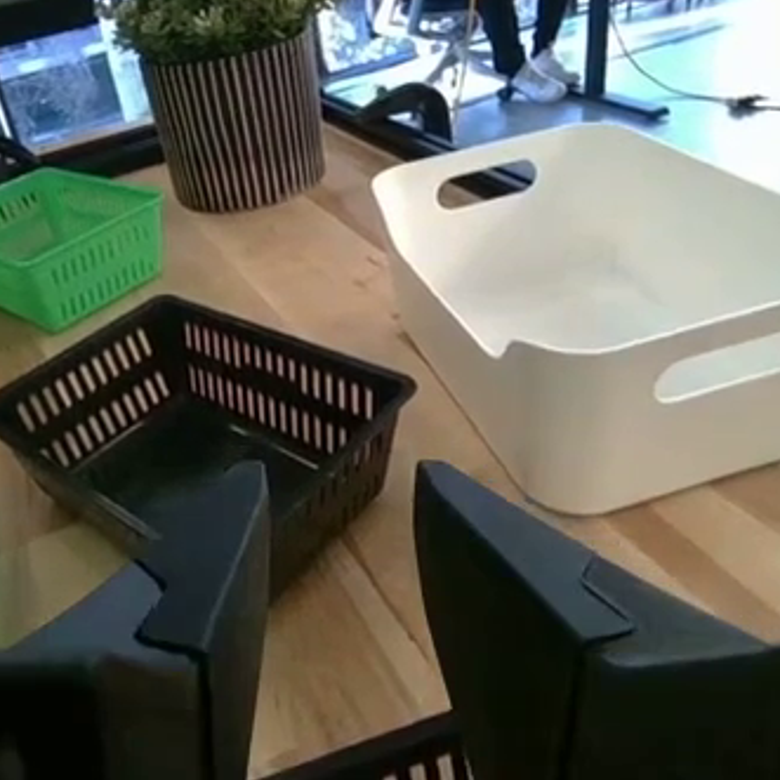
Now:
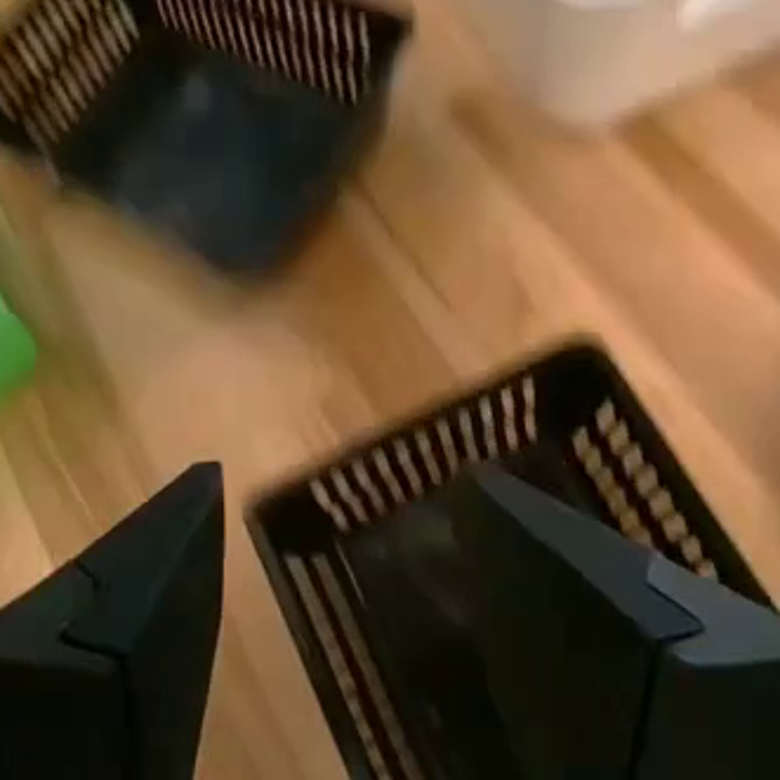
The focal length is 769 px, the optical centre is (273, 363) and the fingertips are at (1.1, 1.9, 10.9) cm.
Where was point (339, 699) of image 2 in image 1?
out of view
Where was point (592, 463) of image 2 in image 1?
out of view
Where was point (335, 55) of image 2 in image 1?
[342, 420]
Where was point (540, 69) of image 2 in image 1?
[532, 440]
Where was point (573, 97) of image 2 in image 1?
[566, 472]
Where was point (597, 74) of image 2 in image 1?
[581, 434]
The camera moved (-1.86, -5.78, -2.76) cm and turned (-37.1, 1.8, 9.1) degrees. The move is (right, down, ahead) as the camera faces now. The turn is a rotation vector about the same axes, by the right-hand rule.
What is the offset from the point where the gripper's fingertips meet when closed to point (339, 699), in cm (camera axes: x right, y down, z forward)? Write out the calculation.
In image 1: out of view, so can't triangulate
Depth by eye: about 21.0 cm
Right of the camera = (x - centre x) * depth / focal length = (339 - 273) * 21.0 / 769 = 1.8 cm
Down from the camera = (y - centre y) * depth / focal length = (699 - 363) * 21.0 / 769 = 9.2 cm
Offset = (right, down, depth) - fingertips = (1.8, 9.2, 21.0) - (1.1, 1.9, 10.9) = (0.7, 7.3, 10.1) cm
If I closed now, would that point be between the fingertips? no
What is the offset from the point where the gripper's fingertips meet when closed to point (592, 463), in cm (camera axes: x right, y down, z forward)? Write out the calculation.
In image 1: out of view, so can't triangulate
Depth by eye: about 25.0 cm
Right of the camera = (x - centre x) * depth / focal length = (592 - 273) * 25.0 / 769 = 10.4 cm
Down from the camera = (y - centre y) * depth / focal length = (463 - 363) * 25.0 / 769 = 3.3 cm
Offset = (right, down, depth) - fingertips = (10.4, 3.3, 25.0) - (1.1, 1.9, 10.9) = (9.3, 1.4, 14.1) cm
If I closed now, would that point be between the fingertips? no
